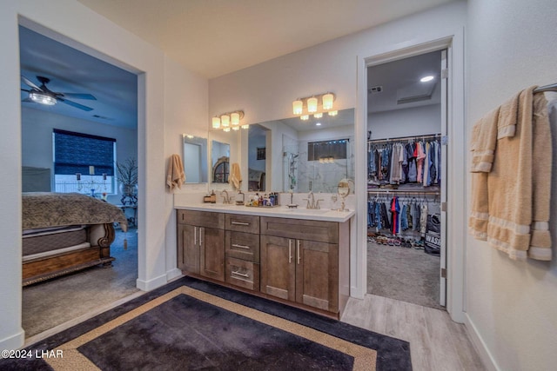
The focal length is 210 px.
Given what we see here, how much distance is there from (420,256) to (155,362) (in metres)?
3.74

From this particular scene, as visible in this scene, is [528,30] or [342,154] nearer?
[528,30]

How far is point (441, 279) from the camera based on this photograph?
2049mm

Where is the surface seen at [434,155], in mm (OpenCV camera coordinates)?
(2904, -550, 3988)

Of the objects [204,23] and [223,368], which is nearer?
[223,368]

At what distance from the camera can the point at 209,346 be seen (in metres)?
1.56

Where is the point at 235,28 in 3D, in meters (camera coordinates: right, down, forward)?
(-0.44, -1.61, 2.19)

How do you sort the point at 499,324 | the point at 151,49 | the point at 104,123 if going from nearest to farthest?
the point at 499,324 → the point at 151,49 → the point at 104,123

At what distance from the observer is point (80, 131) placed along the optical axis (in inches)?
211

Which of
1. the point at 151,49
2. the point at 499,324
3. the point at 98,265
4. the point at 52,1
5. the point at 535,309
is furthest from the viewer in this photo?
the point at 98,265

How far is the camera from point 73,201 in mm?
2791

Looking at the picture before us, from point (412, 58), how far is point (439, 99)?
1.84 metres

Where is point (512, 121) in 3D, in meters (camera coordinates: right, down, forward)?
(1.10, -0.30, 1.01)

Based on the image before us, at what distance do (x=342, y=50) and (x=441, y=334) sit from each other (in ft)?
9.07

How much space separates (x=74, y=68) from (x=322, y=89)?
3430mm

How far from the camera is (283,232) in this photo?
1979 mm

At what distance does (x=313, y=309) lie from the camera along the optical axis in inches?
75.1

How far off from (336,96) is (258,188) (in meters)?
1.46

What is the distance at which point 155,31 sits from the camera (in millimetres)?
2238

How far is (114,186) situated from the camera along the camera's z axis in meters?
6.04

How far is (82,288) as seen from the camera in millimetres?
2389

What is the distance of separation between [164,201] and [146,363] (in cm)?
162

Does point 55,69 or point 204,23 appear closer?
point 204,23
